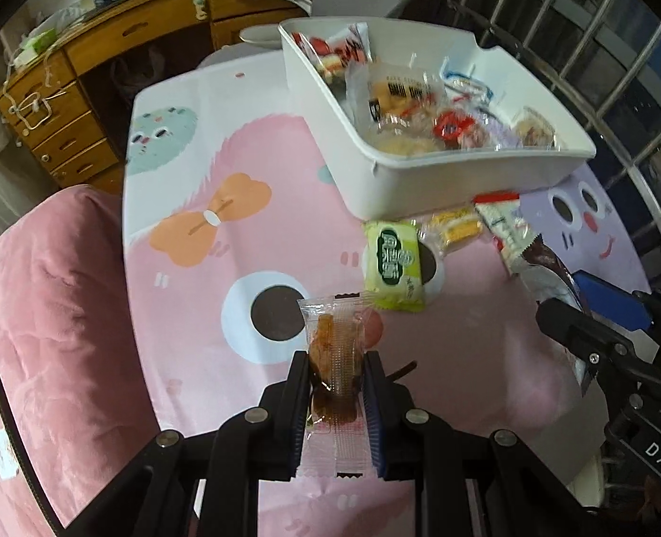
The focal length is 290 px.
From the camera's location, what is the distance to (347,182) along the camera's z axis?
0.217 metres

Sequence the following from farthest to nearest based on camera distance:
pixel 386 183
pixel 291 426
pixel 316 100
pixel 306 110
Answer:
pixel 306 110, pixel 316 100, pixel 386 183, pixel 291 426

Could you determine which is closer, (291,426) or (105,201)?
(291,426)

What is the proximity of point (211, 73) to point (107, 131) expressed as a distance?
0.905 metres

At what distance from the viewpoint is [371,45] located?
0.293 metres

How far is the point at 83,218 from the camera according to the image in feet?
1.260

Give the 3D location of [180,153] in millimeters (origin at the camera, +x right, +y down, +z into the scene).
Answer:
(-154, -121, 259)

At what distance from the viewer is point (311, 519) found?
149 mm

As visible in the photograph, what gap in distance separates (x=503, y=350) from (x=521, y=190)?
0.590 ft

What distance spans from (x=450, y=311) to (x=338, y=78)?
9.91 inches

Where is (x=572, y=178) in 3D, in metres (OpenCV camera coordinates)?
(0.364, -0.145, 0.315)

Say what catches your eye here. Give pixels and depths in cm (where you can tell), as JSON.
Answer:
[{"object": "metal railing", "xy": [624, 81]}, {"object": "orange-brown snack", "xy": [335, 369], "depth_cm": 11.2}, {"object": "green packet", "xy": [395, 265], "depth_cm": 20.9}, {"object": "wooden desk", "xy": [76, 60]}, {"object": "pink blanket", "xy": [48, 322]}, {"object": "yellow packet", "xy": [459, 227], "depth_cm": 22.7}]

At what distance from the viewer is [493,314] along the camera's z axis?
22.0cm

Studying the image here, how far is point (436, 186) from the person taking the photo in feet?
0.648

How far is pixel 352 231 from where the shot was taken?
0.237 m

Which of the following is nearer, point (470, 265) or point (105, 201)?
point (470, 265)

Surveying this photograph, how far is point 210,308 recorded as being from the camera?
0.668ft

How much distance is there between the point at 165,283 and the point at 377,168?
17.9 cm
